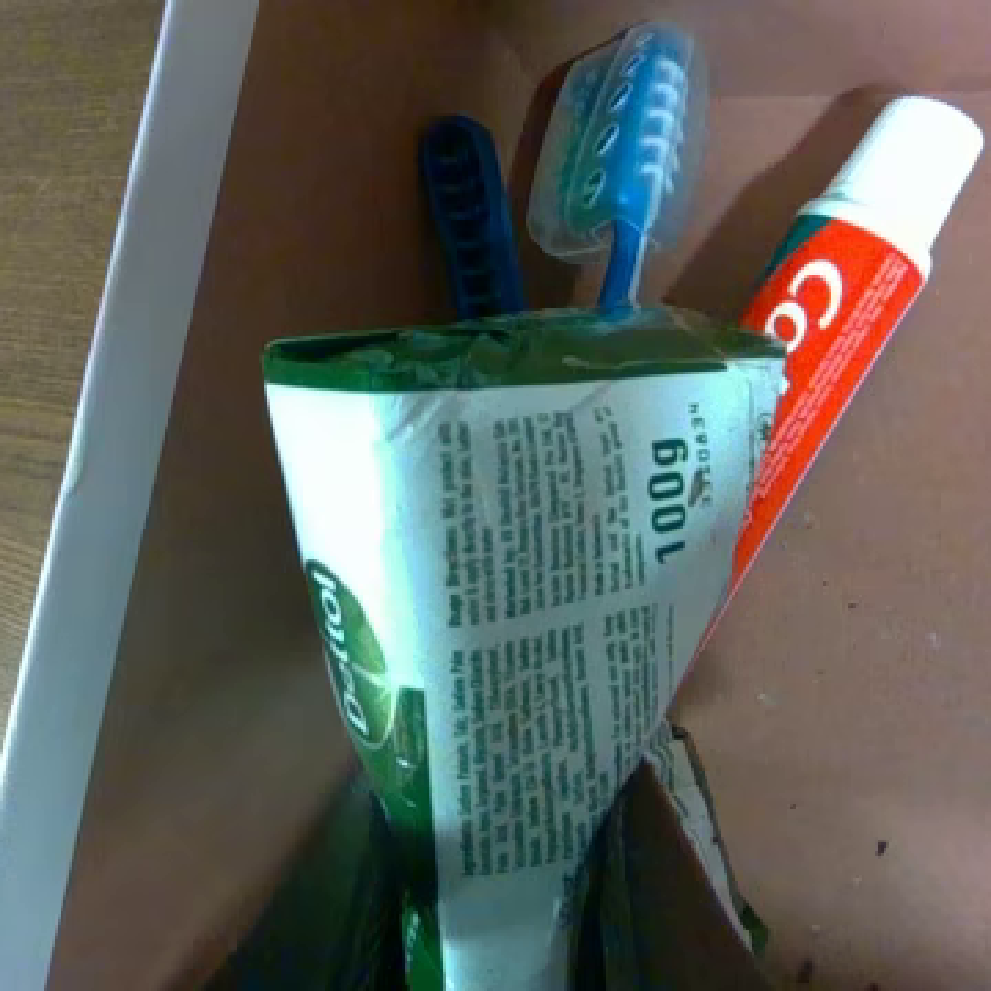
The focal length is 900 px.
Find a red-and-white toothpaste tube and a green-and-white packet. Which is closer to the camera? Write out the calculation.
Red-and-white toothpaste tube: at (846, 276), depth ~ 13.2 cm
Green-and-white packet: at (521, 450), depth ~ 6.6 cm
Compare the depths: 6.6 < 13.2
Closer to the camera: green-and-white packet
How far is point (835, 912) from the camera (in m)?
0.141
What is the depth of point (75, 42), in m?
0.257
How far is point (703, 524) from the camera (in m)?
0.074
